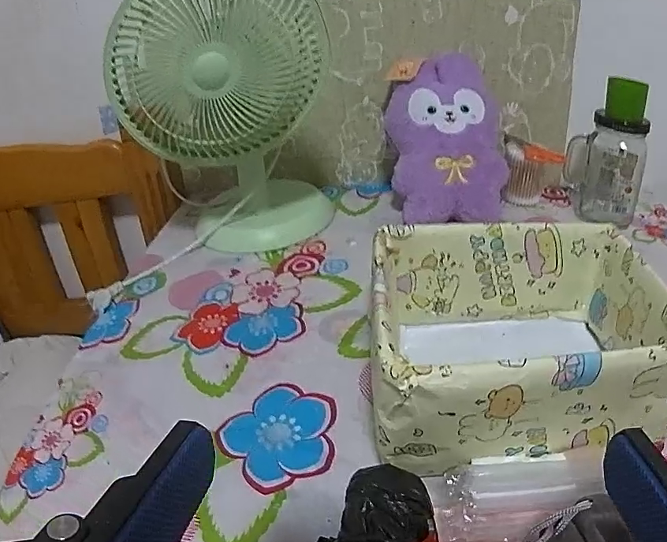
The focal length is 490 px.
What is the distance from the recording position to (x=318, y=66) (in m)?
0.43

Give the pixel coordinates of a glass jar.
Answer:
(617, 162)

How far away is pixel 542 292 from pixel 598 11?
17.35 inches

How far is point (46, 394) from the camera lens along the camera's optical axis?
496mm

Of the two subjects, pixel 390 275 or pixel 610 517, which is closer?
pixel 610 517

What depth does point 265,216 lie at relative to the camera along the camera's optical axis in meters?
0.57

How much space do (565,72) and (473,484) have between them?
564 mm

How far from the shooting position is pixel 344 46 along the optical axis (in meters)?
0.59

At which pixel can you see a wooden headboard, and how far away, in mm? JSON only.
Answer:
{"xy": [1, 226], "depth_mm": 727}

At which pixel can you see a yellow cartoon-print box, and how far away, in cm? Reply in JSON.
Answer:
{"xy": [529, 407], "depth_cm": 23.8}

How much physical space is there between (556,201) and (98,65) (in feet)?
2.27

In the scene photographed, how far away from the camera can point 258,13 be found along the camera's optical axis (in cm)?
38.1

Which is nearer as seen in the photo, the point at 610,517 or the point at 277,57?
the point at 610,517

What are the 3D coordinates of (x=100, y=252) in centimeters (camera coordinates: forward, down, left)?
(74.4, -3.2, 39.2)

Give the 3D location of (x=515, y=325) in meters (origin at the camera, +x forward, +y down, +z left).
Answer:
(0.382, 0.045, -0.151)

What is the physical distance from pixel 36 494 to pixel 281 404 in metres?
0.20

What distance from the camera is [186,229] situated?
0.61 meters

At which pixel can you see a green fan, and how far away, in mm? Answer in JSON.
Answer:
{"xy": [221, 91], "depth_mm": 409}

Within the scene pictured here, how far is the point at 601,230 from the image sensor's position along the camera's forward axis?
34.5 centimetres

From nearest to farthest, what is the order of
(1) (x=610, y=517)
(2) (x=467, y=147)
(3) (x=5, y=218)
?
1. (1) (x=610, y=517)
2. (2) (x=467, y=147)
3. (3) (x=5, y=218)

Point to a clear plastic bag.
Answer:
[513,494]

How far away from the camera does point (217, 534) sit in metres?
0.26

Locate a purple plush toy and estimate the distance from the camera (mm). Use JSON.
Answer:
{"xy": [446, 147], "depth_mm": 531}
